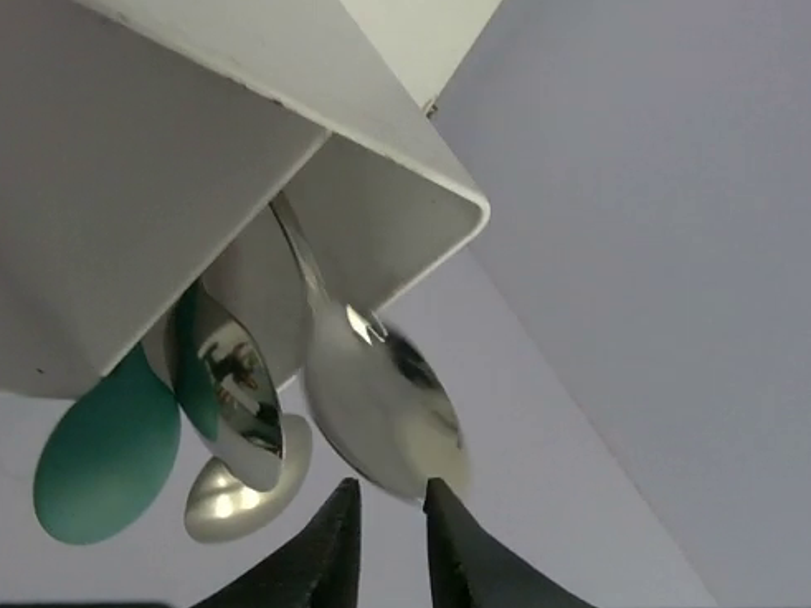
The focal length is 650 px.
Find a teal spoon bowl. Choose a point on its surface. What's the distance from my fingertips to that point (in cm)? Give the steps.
Where the fingertips would meet: pixel (391, 457), depth ≈ 14.9 cm
Teal spoon bowl: pixel (108, 458), depth ≈ 15.3 cm
Forward = object depth - fingertip depth = 15.3 - 14.9 = 0.4 cm
Right of the fingertips ≈ -6.7 cm
Down from the fingertips ≈ 0.1 cm
Straight-line distance = sqrt(forward^2 + right^2 + down^2) = sqrt(0.4^2 + (-6.7)^2 + 0.1^2) = 6.7 cm
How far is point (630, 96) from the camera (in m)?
0.390
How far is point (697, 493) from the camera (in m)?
0.511
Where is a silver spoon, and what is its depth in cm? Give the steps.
Pixel: (379, 402)
Edge pixels: (306, 389), (392, 328)
Size in the image = sqrt((392 - 306)^2 + (389 - 328)^2) = 105 px
True size ≈ 2.6 cm
Depth = focal length * true size / size in the image = 650 * 2.6 / 105 = 16.1 cm
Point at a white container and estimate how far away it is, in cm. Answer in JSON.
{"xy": [63, 157], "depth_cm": 13.3}
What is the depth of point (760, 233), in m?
0.373
